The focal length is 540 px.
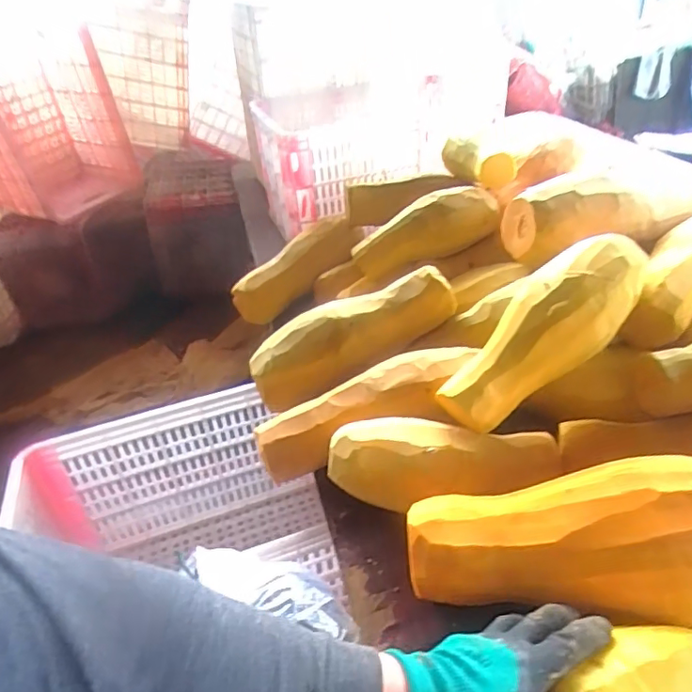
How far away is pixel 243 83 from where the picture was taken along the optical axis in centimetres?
151.0

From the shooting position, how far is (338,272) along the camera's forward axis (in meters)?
1.023

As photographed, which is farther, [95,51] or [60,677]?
[95,51]

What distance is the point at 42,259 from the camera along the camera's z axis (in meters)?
1.622

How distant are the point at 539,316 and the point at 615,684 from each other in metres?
0.346

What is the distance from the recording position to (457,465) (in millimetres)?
598

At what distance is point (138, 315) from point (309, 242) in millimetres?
938

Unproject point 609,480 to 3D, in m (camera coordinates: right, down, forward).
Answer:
(0.243, 0.124, 0.498)

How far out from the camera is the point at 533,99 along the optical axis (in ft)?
6.324

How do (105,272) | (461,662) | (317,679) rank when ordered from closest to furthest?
(317,679), (461,662), (105,272)

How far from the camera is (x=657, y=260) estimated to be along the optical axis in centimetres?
68.0

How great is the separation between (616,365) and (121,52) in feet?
5.610

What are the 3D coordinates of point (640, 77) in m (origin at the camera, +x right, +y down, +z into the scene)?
(1.076, -0.980, 1.951)

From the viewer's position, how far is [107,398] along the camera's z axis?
4.820 ft

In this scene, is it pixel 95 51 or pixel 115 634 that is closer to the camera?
pixel 115 634

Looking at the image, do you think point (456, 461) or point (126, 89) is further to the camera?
point (126, 89)

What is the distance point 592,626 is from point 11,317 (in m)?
1.803

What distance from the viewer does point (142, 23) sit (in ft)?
5.044

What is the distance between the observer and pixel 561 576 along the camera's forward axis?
47.6 cm

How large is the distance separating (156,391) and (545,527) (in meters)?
1.177

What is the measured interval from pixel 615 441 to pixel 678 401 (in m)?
0.078

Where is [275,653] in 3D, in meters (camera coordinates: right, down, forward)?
(-0.045, 0.194, 0.344)

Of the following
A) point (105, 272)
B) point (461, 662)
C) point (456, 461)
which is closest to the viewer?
point (461, 662)
